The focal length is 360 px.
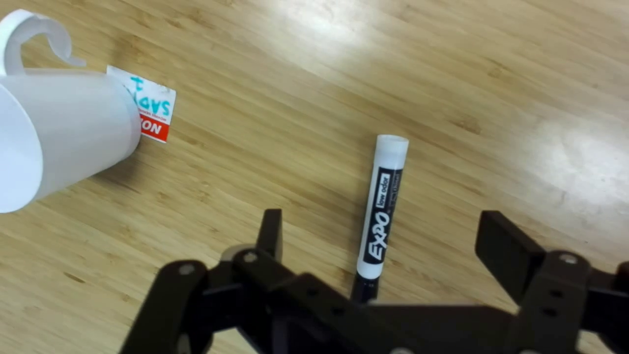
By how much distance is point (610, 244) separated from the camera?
22.0 cm

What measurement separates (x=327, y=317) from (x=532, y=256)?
8.3 centimetres

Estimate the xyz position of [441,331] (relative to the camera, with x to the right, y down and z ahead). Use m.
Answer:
(0.031, 0.037, 0.087)

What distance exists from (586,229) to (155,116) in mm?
284

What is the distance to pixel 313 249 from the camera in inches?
10.09

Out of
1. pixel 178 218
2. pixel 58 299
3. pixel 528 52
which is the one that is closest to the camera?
pixel 528 52

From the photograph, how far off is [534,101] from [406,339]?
182 mm

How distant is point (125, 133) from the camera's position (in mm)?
235

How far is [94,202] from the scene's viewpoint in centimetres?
27.6

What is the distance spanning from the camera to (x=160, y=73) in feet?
0.768

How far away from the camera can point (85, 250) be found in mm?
293

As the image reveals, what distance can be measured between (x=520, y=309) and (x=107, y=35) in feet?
0.866

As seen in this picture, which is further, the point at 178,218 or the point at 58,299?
the point at 58,299

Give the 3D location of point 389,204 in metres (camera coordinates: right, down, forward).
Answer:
(0.047, 0.016, 0.224)

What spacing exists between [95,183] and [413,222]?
0.767ft

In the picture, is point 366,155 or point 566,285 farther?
point 366,155

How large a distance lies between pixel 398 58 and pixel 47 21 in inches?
7.43

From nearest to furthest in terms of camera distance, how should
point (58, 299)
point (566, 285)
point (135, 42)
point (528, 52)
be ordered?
point (566, 285)
point (528, 52)
point (135, 42)
point (58, 299)

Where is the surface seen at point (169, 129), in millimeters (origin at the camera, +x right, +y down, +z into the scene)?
(-98, -34, 246)

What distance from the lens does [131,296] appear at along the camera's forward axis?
11.81 inches

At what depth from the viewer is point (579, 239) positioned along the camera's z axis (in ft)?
0.728

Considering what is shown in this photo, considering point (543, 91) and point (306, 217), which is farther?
point (306, 217)

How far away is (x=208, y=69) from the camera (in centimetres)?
22.8
